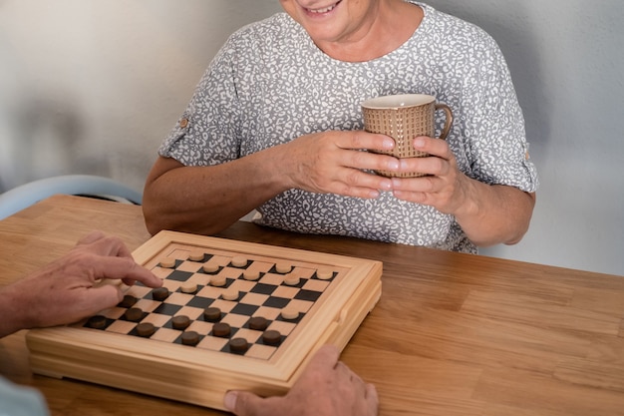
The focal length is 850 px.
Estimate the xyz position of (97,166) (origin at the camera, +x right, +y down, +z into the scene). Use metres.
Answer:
(-0.68, -0.13, 2.70)

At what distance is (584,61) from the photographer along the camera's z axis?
6.67 feet

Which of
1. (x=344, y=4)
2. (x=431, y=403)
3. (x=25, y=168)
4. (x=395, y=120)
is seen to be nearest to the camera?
(x=431, y=403)

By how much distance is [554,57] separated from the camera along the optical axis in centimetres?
205

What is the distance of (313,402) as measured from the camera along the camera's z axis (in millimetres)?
1090

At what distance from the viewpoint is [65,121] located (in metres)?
2.69

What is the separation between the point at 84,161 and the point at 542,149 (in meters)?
1.42

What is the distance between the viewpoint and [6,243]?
169 centimetres

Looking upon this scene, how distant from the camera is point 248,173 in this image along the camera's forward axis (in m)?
1.67

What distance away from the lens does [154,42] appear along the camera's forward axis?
2469mm

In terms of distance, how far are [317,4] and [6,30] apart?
140 cm

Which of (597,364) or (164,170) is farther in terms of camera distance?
(164,170)

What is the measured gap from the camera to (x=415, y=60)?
70.0 inches

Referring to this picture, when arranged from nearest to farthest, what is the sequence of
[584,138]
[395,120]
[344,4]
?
[395,120] < [344,4] < [584,138]

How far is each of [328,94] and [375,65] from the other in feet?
0.38

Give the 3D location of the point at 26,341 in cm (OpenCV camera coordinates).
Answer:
(-42, 20, 126)

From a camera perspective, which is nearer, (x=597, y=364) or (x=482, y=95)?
(x=597, y=364)

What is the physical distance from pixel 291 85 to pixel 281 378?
86cm

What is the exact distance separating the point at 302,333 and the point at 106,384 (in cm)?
29

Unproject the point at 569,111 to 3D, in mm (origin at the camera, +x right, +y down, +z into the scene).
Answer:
(630, -237, 2090)

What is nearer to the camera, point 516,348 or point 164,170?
point 516,348

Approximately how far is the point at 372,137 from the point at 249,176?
35 cm

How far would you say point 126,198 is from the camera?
246 cm
